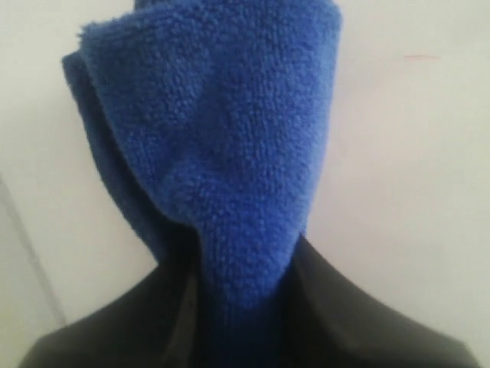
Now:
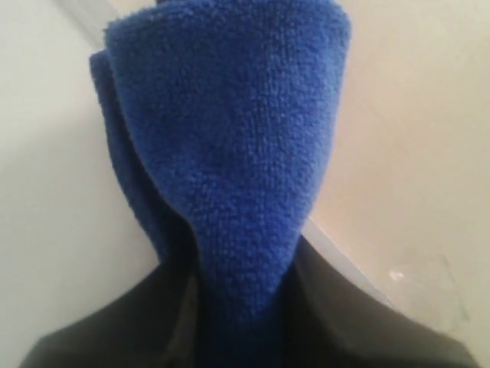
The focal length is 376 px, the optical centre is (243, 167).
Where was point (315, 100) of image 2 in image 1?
moved
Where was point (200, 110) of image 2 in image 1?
moved
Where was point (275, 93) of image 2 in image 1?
moved
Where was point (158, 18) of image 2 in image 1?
moved
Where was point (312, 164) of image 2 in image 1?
moved
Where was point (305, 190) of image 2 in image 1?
moved
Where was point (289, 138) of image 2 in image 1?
moved
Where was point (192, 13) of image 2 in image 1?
moved
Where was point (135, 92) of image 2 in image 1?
moved
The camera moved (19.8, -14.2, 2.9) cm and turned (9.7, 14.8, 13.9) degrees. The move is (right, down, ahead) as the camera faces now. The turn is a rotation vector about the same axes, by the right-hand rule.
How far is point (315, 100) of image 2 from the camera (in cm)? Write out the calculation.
Match in image 1: it moved, so can't triangulate
Depth: about 9.1 cm
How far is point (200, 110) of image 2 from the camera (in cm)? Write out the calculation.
Match in image 1: it moved, so can't triangulate
Depth: about 8.7 cm
